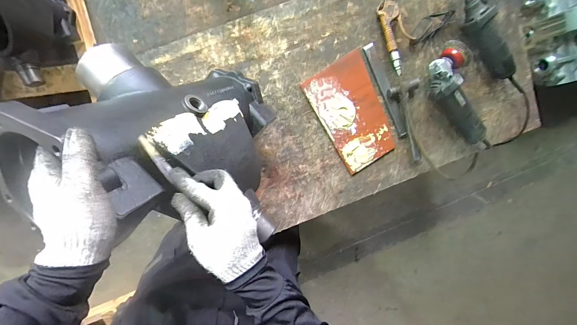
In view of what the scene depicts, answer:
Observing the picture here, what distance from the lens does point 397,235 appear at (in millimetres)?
1445

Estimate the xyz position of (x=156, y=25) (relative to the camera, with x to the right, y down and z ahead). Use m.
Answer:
(-0.325, -0.337, 0.637)

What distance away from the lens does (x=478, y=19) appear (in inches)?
29.00

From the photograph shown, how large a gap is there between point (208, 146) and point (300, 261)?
102.0cm

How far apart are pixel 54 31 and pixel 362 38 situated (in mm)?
977

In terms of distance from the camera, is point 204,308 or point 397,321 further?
point 397,321

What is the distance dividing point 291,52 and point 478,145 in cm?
68.3

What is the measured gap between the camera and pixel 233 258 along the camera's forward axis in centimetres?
29.2

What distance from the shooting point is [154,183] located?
0.308m

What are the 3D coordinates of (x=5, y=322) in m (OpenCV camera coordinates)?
(-0.231, 0.131, 0.212)

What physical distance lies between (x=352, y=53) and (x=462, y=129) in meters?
0.448

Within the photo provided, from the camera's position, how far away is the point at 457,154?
86.7 cm

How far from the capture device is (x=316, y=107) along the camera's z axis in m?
0.725

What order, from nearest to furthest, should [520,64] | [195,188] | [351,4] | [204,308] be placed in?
1. [195,188]
2. [204,308]
3. [351,4]
4. [520,64]

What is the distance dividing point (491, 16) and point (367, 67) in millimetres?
373

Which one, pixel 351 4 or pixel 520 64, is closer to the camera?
pixel 351 4

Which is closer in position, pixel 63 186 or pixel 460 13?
pixel 63 186

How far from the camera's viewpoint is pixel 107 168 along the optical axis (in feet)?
0.892

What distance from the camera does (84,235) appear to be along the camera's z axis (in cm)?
23.3

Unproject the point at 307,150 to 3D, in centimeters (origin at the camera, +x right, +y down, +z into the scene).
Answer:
(5.5, -3.5, 75.4)

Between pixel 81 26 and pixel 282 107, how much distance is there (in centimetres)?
86.0

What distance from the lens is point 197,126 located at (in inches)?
16.29

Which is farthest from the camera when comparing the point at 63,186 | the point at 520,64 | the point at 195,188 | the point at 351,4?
the point at 520,64
